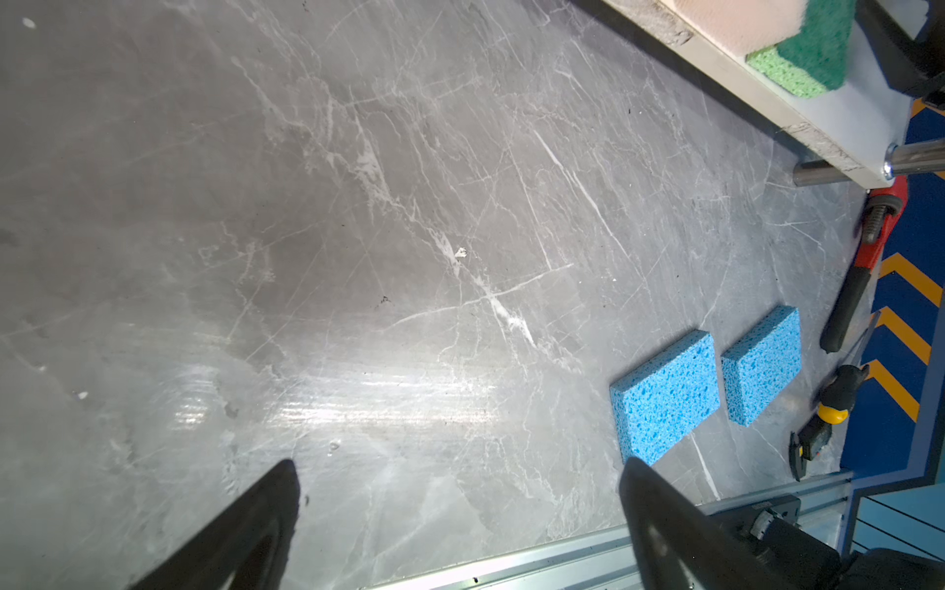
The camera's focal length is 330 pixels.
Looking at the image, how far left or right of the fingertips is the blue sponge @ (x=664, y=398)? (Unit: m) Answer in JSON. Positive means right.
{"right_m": 0.172}

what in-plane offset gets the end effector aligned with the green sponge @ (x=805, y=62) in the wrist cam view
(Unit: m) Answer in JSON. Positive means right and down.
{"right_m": 0.210, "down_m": -0.113}

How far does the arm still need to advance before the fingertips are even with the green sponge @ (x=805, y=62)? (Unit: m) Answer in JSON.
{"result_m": 0.176}

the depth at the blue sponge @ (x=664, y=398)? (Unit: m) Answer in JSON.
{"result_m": 0.280}

